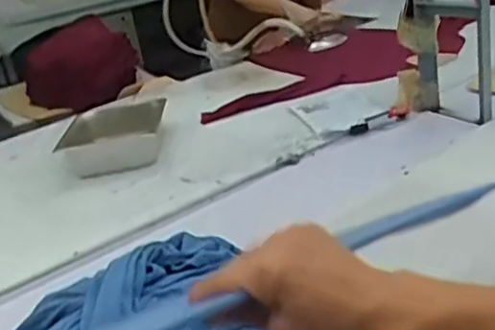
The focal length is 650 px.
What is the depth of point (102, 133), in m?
1.763
